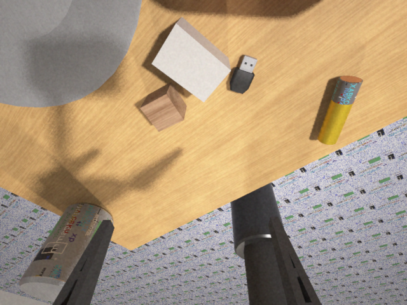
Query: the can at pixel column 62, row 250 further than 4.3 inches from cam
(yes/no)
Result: Yes
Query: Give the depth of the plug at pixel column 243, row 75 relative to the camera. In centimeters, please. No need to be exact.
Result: 19 centimeters
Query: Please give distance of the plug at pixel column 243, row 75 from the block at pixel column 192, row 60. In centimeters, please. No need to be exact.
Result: 5 centimeters
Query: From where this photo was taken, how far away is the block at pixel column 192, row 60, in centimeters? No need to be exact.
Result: 16 centimeters
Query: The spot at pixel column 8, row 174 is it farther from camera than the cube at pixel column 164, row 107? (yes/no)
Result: Yes
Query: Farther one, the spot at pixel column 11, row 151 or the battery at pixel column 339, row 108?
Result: The spot at pixel column 11, row 151
